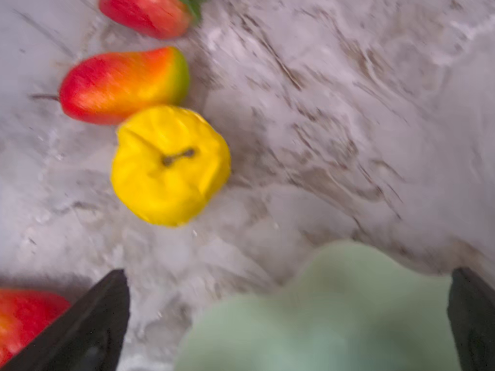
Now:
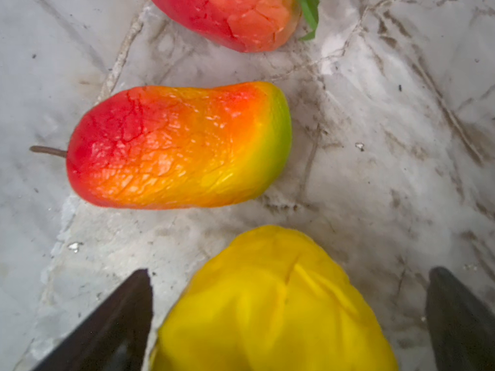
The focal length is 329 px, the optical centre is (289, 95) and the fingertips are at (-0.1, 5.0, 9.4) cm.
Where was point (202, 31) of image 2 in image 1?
[134, 25]
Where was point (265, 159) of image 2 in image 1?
[174, 81]
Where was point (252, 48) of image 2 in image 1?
[164, 34]
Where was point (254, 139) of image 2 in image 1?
[167, 72]
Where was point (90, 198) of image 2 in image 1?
[76, 111]
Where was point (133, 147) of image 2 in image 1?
[99, 80]
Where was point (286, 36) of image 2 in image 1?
[184, 26]
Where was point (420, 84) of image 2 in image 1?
[266, 51]
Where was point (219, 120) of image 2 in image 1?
[147, 64]
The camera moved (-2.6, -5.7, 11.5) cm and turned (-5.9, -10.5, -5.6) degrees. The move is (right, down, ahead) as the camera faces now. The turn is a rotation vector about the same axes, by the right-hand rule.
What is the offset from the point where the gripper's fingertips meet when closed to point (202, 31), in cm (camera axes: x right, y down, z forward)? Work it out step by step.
Match in image 1: (134, 25)
Lens distortion: small
Without the rotation = (134, 25) rotated by (5.9, 10.5, 5.6) degrees = (208, -17)
Parallax in y = -17 − 31 = -48 px
Pixels from centre = -17 − 95 = -112 px
Depth = (focal length × move down − pixels from centre × move ahead) ÷ parallax = (329 × (-5.7) − (-112) × 11.5) ÷ (-48) = (-1875.3 − (-1288)) ÷ (-48) = -587.3 ÷ (-48) = 12.2 cm
Right of the camera = (x − centre x) × depth ÷ focal length = (202 − 289) × 12.2 ÷ 329 = -3.2 cm
Down from the camera = (y − centre y) × depth ÷ focal length = (31 − 95) × 12.2 ÷ 329 = -2.4 cm
Offset = (right, down, depth) − fingertips = (-3.2, -2.4, 12.2) − (-0.1, 5.0, 9.4) = (-3.1, -7.4, 2.8) cm
Between the fingers? no
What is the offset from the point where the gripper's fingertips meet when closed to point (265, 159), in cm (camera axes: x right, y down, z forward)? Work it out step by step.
Match in image 1: (174, 81)
Lens distortion: small
Without the rotation = (174, 81) rotated by (5.9, 10.5, 5.6) degrees = (241, 40)
Parallax in y = 40 − 159 = -119 px
Pixels from centre = 40 − 95 = -55 px
Depth = (focal length × move down − pixels from centre × move ahead) ÷ parallax = (329 × (-5.7) − (-55) × 11.5) ÷ (-119) = (-1875.3 − (-632.5)) ÷ (-119) = -1242.8 ÷ (-119) = 10.4 cm
Right of the camera = (x − centre x) × depth ÷ focal length = (265 − 289) × 10.4 ÷ 329 = -0.8 cm
Down from the camera = (y − centre y) × depth ÷ focal length = (159 − 95) × 10.4 ÷ 329 = 2.0 cm
Offset = (right, down, depth) − fingertips = (-0.8, 2.0, 10.4) − (-0.1, 5.0, 9.4) = (-0.7, -3.0, 1.0) cm
Between the fingers? no
